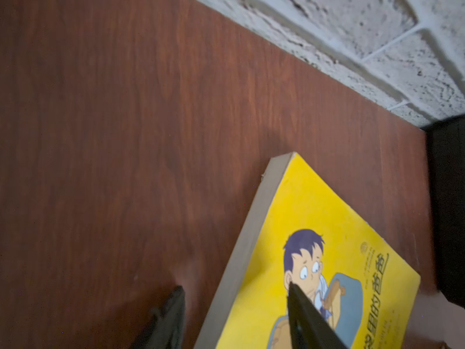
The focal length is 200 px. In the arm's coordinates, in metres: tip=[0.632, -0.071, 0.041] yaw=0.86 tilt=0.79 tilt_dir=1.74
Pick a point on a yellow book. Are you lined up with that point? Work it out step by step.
Yellow book: pixel (325, 217)
Going straight down, the gripper lands at: (238, 288)
Gap right in the picture ~ 0.067 m
Gap up in the picture ~ 0.030 m
Picture right, in the arm's axes = (cos(yaw), sin(yaw)) = (cos(0.86), sin(0.86)) = (0.652, 0.758)
Picture up, in the arm's axes = (-sin(yaw), cos(yaw)) = (-0.758, 0.652)
Move = gap right * picture right + gap up * picture up = 0.067 * (0.652, 0.758) + 0.030 * (-0.758, 0.652) = (0.021, 0.070) m
Target = tip + move = (0.632, -0.071) + (0.021, 0.070) = (0.653, -0.001) m
Distance to move = sqrt(0.021**2 + 0.070**2) = 0.073 m
Lined up (within 0.02 m)? 0.073 >= 0.02, so no
